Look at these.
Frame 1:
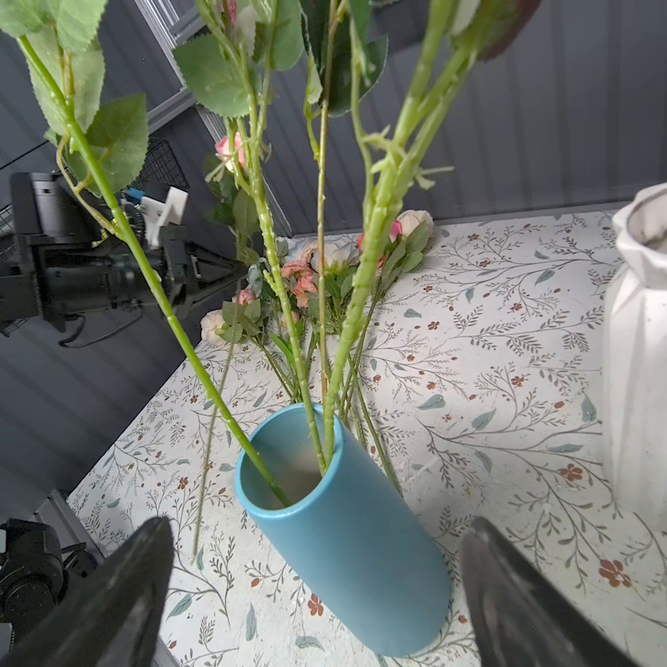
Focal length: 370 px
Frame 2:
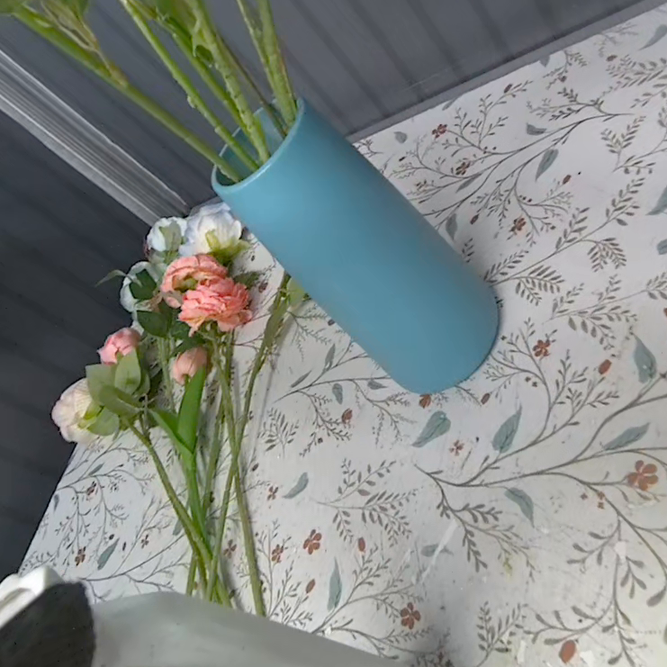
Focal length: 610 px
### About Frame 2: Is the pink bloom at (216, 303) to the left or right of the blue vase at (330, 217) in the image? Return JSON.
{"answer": "left"}

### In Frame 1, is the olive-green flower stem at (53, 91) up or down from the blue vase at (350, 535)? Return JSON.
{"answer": "up"}

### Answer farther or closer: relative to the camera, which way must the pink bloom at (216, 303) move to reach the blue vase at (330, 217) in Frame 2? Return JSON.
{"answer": "closer"}

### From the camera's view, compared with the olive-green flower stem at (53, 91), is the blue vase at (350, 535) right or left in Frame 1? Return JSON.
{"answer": "right"}

